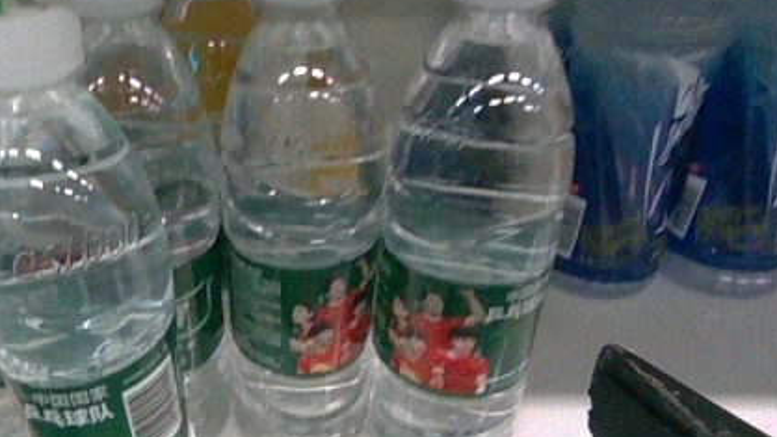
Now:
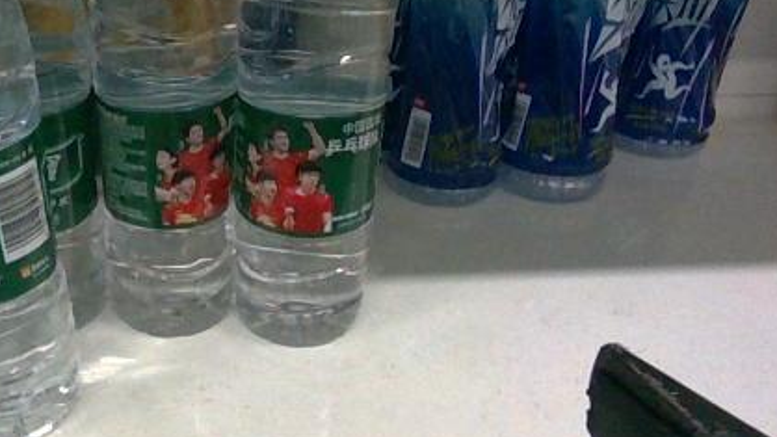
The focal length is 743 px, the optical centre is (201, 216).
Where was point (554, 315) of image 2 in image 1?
out of view
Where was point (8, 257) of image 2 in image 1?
out of view
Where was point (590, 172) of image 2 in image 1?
[771, 267]
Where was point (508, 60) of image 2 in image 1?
[682, 144]
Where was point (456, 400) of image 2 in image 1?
out of view
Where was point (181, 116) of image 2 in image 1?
[321, 273]
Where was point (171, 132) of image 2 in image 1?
[310, 289]
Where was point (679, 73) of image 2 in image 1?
out of view
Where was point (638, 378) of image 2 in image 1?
on the gripper
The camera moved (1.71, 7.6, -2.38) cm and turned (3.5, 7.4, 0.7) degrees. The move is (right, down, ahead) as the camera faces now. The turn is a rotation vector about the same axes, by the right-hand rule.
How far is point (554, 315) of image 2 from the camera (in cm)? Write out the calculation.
Match in image 1: out of view, so can't triangulate
Estimated depth ~ 36.5 cm
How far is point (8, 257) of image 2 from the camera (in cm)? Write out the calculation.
Match in image 1: out of view, so can't triangulate
Estimated depth ~ 24.8 cm
